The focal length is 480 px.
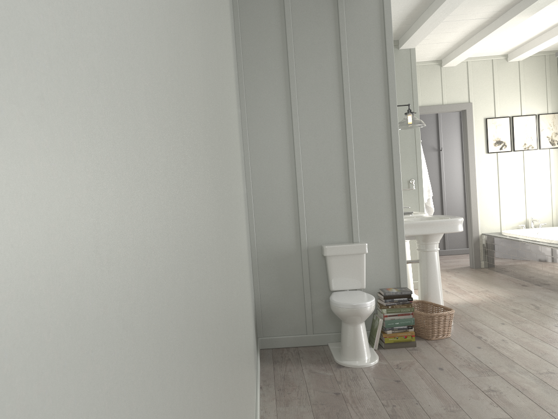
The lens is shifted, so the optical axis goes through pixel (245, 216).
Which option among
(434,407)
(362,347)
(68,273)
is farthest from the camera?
(362,347)

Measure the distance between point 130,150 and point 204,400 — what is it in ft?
1.53

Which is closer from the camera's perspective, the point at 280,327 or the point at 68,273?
the point at 68,273

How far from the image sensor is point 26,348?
21cm

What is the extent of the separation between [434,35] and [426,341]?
3.40m

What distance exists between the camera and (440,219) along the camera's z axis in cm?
383

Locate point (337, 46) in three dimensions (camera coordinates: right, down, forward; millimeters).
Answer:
(693, -1288, 3633)

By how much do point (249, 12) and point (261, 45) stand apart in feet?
0.85

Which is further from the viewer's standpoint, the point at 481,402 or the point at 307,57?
the point at 307,57

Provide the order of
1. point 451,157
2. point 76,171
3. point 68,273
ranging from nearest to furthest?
point 68,273
point 76,171
point 451,157

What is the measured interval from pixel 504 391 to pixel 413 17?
11.4 ft

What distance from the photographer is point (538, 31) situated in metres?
5.38

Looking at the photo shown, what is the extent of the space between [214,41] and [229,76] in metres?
0.84

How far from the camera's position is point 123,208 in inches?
15.0

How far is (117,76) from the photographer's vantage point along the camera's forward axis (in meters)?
0.39

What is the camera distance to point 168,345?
51 cm

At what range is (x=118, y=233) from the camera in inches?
14.2

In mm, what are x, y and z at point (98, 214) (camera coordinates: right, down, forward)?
(-97, -2, 321)

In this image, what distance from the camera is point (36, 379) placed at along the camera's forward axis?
0.72ft

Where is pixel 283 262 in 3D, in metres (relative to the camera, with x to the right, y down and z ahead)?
(0.29, 0.35, 3.73)

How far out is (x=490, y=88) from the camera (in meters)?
6.33

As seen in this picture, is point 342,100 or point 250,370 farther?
point 342,100

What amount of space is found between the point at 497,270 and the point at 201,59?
20.0 feet
